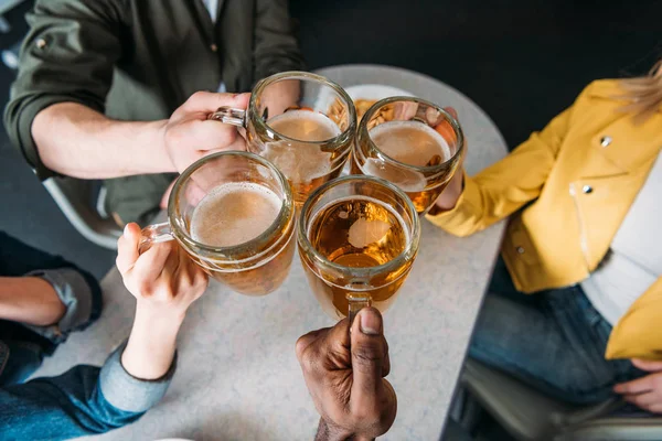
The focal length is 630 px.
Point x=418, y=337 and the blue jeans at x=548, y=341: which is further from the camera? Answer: The blue jeans at x=548, y=341
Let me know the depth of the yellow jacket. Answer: 113.5 cm
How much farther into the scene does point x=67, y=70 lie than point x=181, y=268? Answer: 23.6 cm
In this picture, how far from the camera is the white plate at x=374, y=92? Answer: 114.4 cm
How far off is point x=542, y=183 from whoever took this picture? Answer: 116.7 cm
